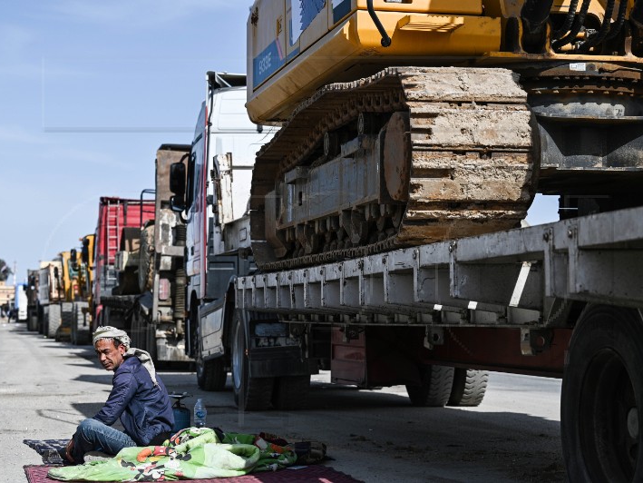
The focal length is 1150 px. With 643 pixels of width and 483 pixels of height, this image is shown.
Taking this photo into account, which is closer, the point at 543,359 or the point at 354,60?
the point at 543,359

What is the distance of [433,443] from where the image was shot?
9748mm

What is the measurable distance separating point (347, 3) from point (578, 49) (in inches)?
64.6

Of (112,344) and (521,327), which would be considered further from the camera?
(112,344)

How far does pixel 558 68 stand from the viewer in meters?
7.58

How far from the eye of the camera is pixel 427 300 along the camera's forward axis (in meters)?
6.44

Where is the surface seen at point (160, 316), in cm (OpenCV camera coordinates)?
(-275, 128, 1969)

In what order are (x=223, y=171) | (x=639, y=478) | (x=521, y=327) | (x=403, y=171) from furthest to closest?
(x=223, y=171)
(x=403, y=171)
(x=521, y=327)
(x=639, y=478)

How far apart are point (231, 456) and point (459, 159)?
2.53 meters

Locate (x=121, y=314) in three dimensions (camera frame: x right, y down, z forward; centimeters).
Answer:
(-438, 160, 2534)

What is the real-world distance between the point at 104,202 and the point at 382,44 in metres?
21.1

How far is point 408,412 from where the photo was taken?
41.2 feet

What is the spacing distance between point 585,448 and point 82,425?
3.74 m

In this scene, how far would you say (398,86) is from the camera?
775 centimetres

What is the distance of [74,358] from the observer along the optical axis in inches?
1039

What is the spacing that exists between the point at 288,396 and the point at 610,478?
7354mm

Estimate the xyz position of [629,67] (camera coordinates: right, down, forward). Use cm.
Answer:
(203, -115, 761)

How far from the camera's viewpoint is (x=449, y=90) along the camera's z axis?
23.6ft

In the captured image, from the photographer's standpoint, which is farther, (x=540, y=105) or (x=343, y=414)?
(x=343, y=414)

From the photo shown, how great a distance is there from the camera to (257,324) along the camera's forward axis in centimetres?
1209

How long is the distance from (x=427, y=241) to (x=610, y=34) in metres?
1.88

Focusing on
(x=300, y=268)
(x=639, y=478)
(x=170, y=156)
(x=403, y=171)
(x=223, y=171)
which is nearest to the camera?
(x=639, y=478)

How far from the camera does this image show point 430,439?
10.0 metres
